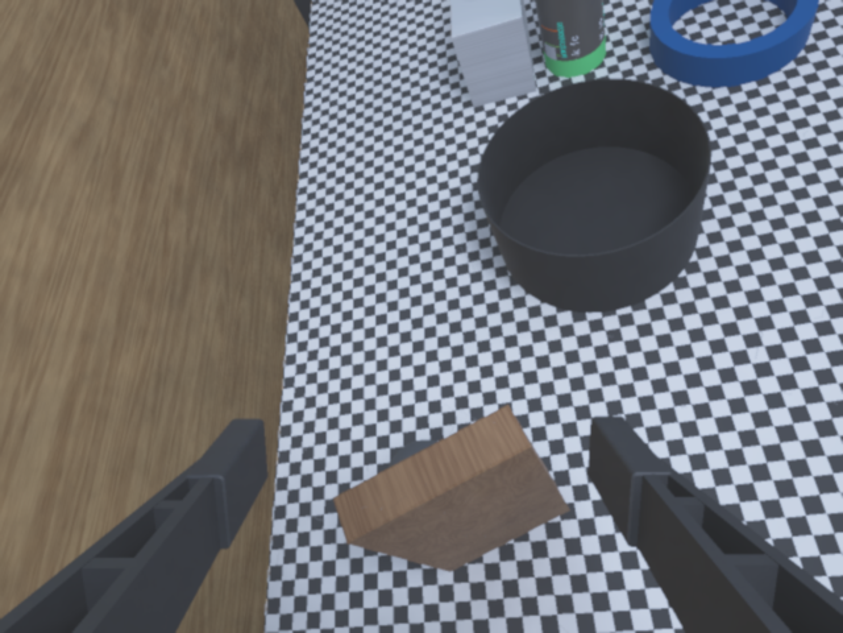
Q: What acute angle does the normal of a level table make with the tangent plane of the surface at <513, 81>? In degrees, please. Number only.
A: 0
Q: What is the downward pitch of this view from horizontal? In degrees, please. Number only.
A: 57
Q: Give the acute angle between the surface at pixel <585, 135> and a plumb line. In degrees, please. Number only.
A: 1
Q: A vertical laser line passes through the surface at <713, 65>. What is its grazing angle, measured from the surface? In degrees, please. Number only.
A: 1
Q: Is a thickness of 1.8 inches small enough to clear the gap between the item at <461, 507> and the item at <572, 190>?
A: Yes.
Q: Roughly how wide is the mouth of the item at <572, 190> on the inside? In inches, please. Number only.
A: 4.7
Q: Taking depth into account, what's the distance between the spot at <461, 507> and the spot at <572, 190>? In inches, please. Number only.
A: 9.3
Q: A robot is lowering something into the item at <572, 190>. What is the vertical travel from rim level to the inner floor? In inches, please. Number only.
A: 2.2
